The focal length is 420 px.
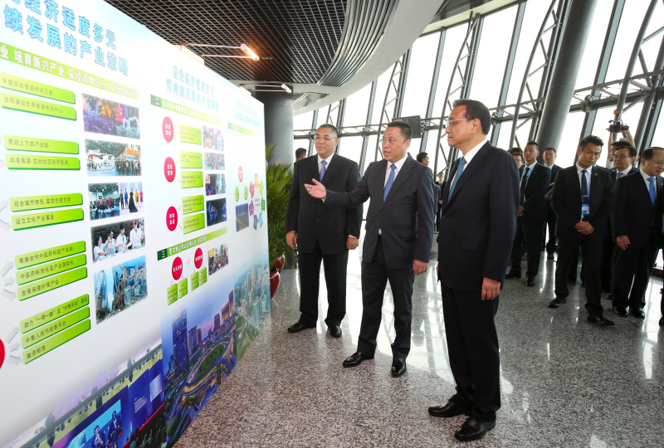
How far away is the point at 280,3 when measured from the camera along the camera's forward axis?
5090 mm

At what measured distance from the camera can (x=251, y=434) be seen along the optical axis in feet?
6.66

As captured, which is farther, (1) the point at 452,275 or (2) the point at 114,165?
(1) the point at 452,275

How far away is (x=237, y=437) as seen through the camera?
201 centimetres

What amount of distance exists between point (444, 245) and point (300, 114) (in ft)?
44.7

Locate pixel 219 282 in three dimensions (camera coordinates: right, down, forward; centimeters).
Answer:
(-68, 36, 254)

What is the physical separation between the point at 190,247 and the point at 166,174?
0.42m

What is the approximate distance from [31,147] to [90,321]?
1.98ft

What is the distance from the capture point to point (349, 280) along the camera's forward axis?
205 inches

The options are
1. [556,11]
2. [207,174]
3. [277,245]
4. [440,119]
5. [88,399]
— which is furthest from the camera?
[440,119]

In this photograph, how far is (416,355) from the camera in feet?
9.78

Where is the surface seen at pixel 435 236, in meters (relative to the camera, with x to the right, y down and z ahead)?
(2.43, 0.30, 9.83)

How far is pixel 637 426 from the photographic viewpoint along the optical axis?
6.87 ft

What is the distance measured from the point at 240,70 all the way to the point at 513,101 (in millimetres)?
5588

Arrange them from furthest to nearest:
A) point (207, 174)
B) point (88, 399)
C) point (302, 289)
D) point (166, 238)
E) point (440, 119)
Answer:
point (440, 119) → point (302, 289) → point (207, 174) → point (166, 238) → point (88, 399)

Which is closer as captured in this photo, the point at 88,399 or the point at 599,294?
the point at 88,399

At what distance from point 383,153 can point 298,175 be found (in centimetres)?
96

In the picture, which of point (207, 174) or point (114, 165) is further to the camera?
point (207, 174)

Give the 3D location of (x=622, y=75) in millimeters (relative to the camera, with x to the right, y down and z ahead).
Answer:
(4198, -2150, 6035)

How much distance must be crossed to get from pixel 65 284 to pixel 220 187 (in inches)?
51.1

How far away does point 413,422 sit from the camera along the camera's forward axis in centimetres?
214

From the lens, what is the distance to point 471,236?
1990mm

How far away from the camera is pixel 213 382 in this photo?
2422mm
